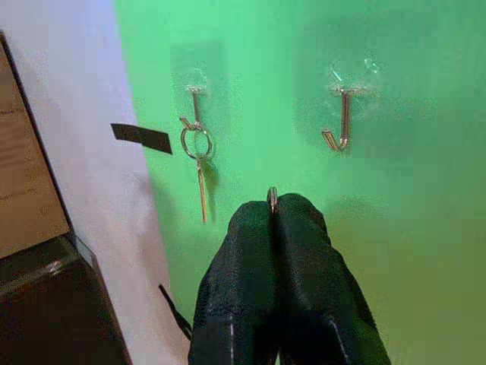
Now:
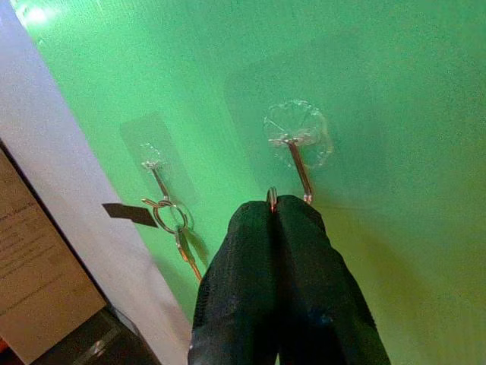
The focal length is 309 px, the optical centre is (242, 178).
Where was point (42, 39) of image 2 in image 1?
out of view
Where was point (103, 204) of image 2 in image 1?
[112, 124]
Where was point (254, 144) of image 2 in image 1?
[310, 87]
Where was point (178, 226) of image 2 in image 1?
[201, 152]
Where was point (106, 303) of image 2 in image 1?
[69, 230]
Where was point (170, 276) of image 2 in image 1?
[162, 205]
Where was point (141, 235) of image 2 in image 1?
[146, 161]
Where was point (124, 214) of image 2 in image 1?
[135, 137]
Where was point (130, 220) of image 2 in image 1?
[139, 143]
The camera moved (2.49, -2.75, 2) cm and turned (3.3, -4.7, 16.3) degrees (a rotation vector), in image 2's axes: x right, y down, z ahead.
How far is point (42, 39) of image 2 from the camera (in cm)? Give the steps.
Match in image 1: out of view, so can't triangulate
Depth ≈ 20.7 cm
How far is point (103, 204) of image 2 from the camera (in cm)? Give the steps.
Match in image 1: (112, 124)
Lens distortion: small
With the camera's turn undone = (112, 124) rotated by (-3.3, 4.7, -16.3) degrees = (134, 177)
Disparity in x = 134 - 103 = 31 px
Pixels from centre = 134 - 242 = -108 px
Depth = (focal length * move right - pixels from centre * move ahead) / disparity = (309 * 2.49 - (-108) * 2) / 31 = (769.41 - (-216)) / 31 = 985.41 / 31 = 31.8 cm
